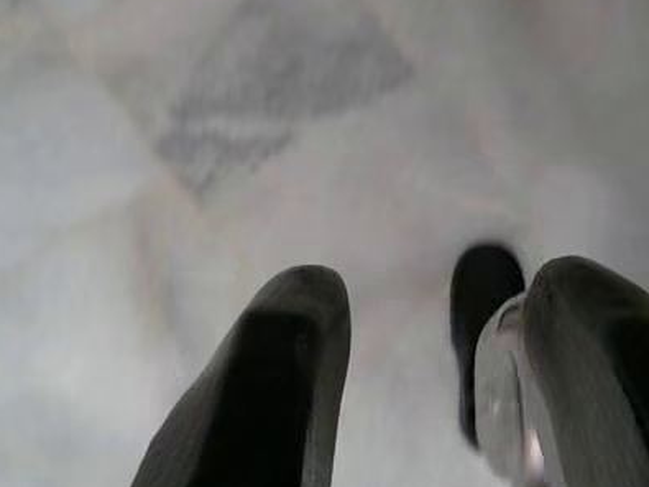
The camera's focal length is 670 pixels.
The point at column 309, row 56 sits 26.1 inches from the camera.
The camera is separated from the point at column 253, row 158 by 26.5 inches.
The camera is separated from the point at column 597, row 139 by 24.3 inches.
